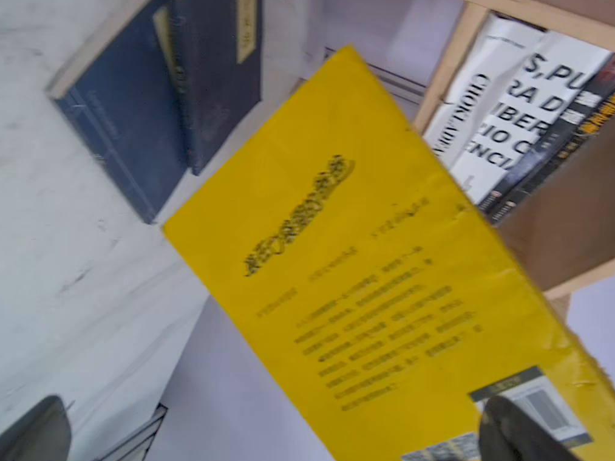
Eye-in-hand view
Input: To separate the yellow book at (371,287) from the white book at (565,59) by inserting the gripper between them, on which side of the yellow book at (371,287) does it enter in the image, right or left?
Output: Right.
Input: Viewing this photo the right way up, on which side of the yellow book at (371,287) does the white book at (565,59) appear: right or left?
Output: Right.
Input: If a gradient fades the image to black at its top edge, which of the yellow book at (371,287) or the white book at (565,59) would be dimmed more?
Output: The white book.
